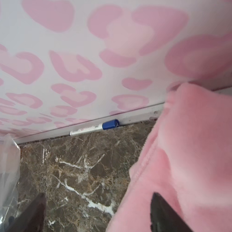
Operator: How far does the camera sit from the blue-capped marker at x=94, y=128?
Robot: 32.1 centimetres.
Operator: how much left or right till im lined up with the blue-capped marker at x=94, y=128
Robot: 0.7 centimetres to the left.
